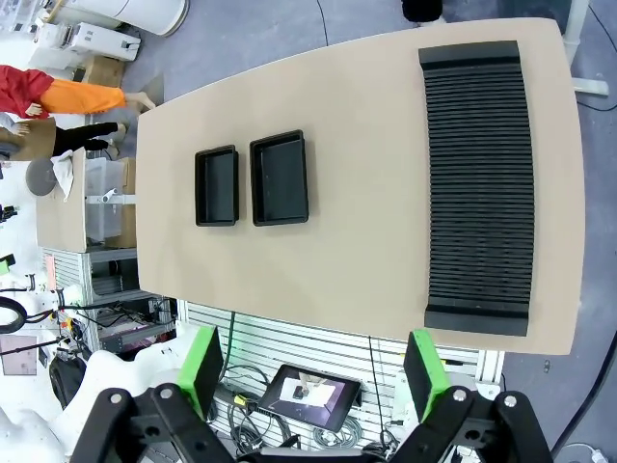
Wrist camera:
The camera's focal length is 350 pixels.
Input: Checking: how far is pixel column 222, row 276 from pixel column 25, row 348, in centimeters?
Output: 207.9 cm
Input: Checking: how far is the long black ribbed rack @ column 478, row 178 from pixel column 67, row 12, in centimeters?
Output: 342.3 cm
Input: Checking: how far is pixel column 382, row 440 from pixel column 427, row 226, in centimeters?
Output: 57.4 cm
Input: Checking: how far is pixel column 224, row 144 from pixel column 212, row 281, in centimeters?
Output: 35.3 cm
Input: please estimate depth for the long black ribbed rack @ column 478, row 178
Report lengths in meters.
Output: 0.511 m
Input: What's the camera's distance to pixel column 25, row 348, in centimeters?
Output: 174.8 cm
